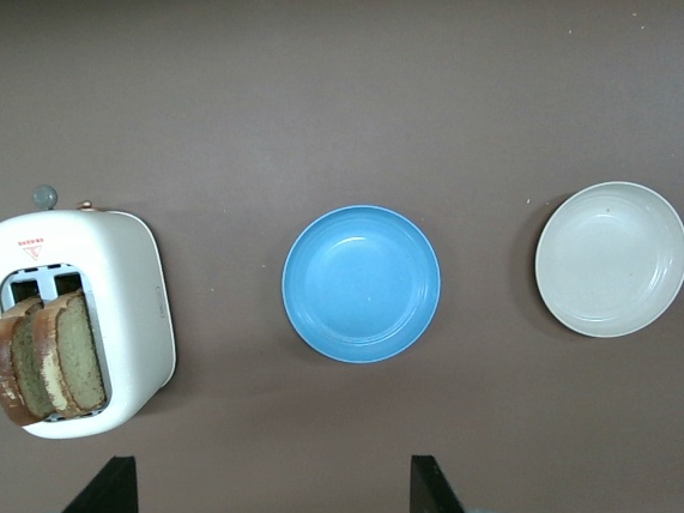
Which half of the frame is the better place to drop a tool that must not touch the toaster, right or left? Right
Left or right: which direction should I push the toaster to widen its gap from the photo's centre line? Left
